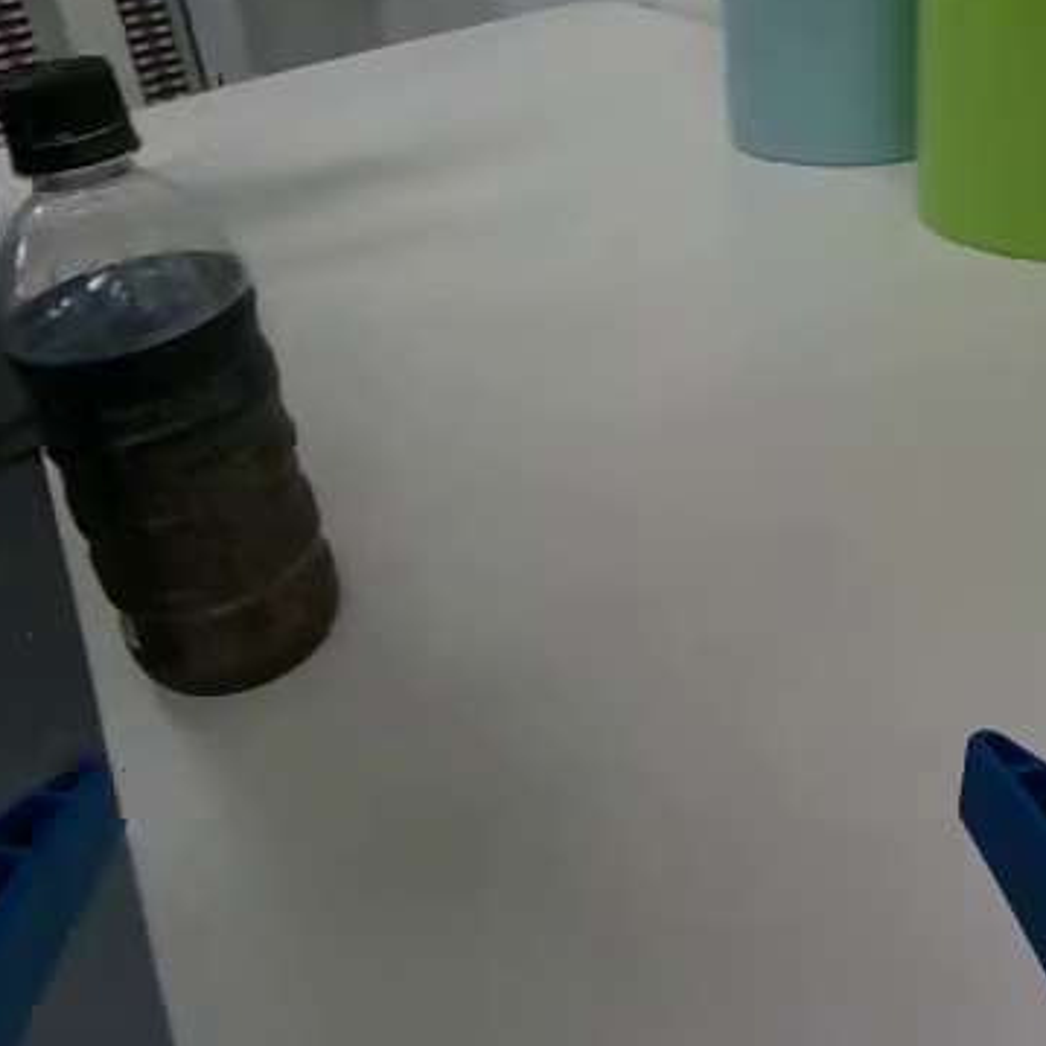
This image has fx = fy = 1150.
**Width across the dark round cap seen at column 59, row 115, please. Answer in meters. Leave out the unit.**
0.028

**Range to the dark round cap seen at column 59, row 115? Answer in meters. Leave out the unit.**
0.274

